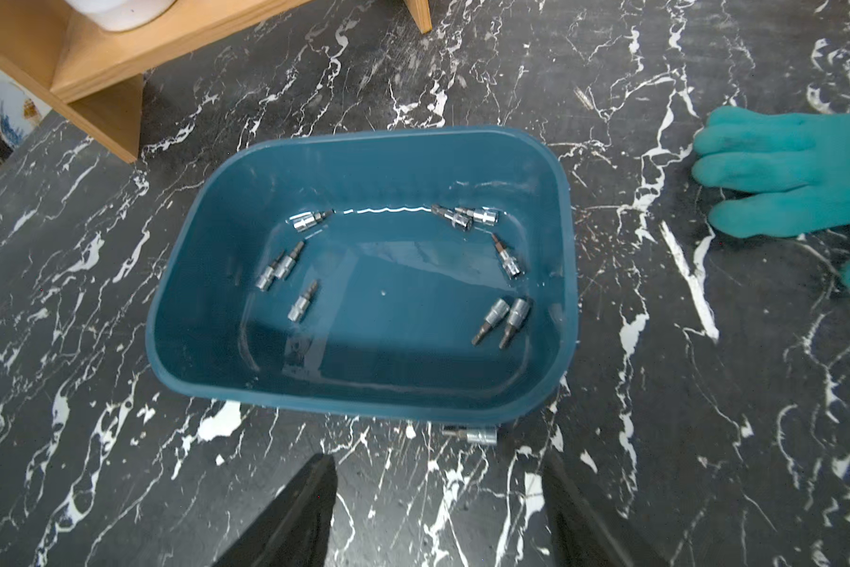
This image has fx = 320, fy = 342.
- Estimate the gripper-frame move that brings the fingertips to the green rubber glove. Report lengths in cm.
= 24.1 right, then 5.6 up, then 15.3 forward
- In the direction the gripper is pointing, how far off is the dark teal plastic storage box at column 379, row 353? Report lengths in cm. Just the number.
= 12.0
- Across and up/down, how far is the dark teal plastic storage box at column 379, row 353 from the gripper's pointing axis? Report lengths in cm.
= 4.4 left, then 5.2 down
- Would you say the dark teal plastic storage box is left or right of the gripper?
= left
